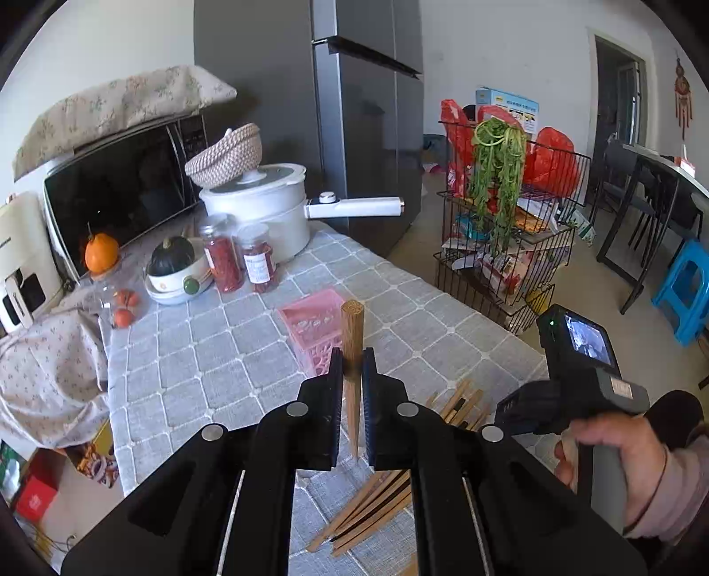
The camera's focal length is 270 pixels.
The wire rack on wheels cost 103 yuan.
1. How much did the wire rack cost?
The wire rack cost 103 yuan.
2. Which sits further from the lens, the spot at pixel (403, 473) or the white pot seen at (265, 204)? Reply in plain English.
It would be the white pot seen at (265, 204).
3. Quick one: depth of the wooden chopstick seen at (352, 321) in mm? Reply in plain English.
Roughly 107 millimeters from the viewpoint.
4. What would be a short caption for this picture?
Gripper holding a wooden stick over a kitchen table
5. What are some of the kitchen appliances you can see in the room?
A microwave and a fridge
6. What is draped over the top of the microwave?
A floral-patterned cloth
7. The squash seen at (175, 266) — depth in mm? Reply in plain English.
459 millimeters.
